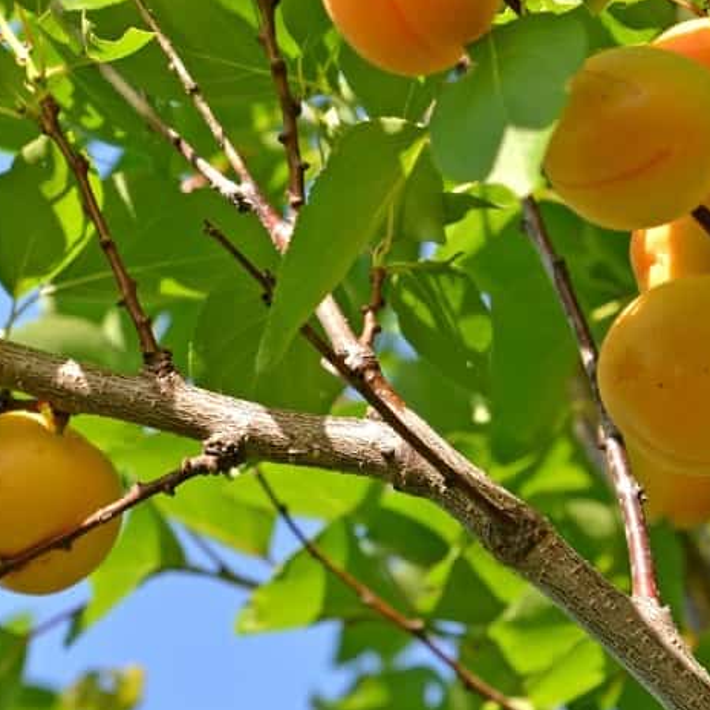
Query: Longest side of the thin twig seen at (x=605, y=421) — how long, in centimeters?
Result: Approx. 11 cm
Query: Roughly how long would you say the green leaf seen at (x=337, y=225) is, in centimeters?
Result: Approx. 6 cm
